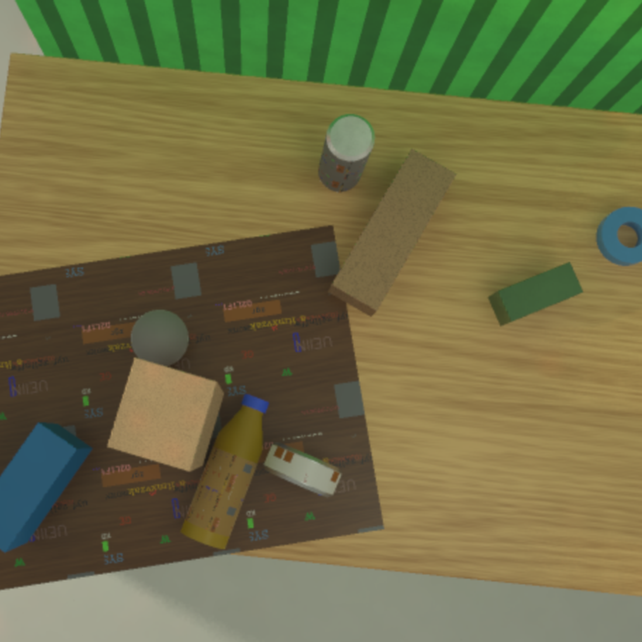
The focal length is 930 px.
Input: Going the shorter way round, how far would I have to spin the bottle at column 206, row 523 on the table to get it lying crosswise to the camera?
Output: about 69 deg
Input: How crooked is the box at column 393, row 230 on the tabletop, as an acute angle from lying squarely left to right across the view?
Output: about 60 deg
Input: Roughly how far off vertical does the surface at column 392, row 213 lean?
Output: about 90 deg
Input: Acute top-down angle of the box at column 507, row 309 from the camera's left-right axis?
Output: about 23 deg
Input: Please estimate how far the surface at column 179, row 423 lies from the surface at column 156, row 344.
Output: about 0.19 metres
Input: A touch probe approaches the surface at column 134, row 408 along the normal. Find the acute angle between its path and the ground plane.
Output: about 90 deg
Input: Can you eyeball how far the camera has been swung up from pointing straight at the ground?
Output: about 9 deg
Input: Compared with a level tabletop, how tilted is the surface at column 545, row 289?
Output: about 0 deg
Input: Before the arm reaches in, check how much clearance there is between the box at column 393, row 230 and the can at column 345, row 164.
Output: about 0.04 metres
